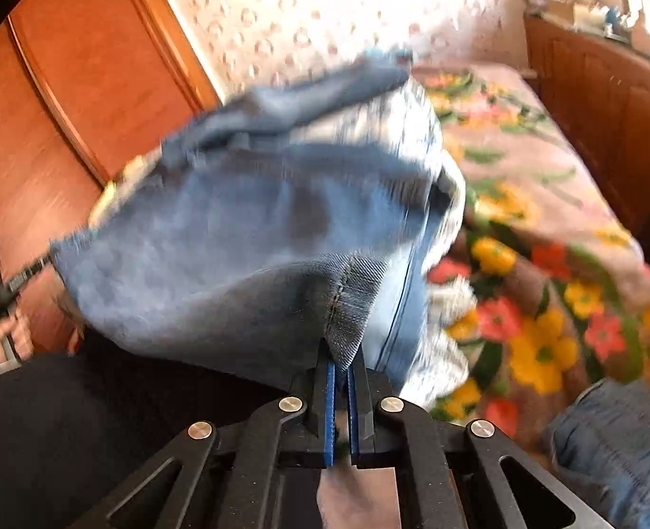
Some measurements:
* **the spot at pixel (314,464) vs the spot at pixel (564,261) closest:** the spot at pixel (314,464)
* **point-to-point distance the spot at pixel (314,464)–the spot at pixel (522,204):** 58cm
* **nearest to cam (the spot at pixel (417,427)|the spot at pixel (522,204)):** the spot at pixel (417,427)
* **nearer to lens (the spot at pixel (481,437) / the spot at pixel (450,292)):** the spot at pixel (481,437)
* **the spot at pixel (455,79) z distance from camera:** 82cm
* **3D distance between the spot at pixel (481,437) and the spot at pixel (417,427):** 2cm
